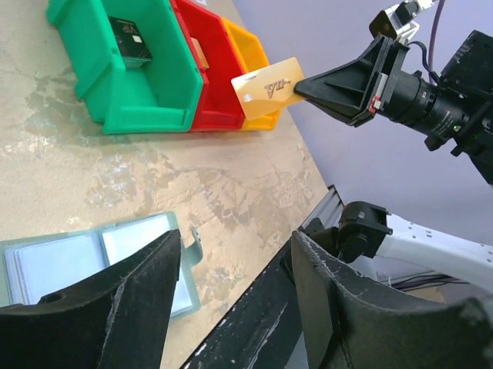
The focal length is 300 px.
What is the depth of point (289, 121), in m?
0.76
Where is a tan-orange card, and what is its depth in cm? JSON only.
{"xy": [265, 88], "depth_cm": 34.8}
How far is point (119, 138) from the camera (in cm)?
33.6
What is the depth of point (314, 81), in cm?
35.5
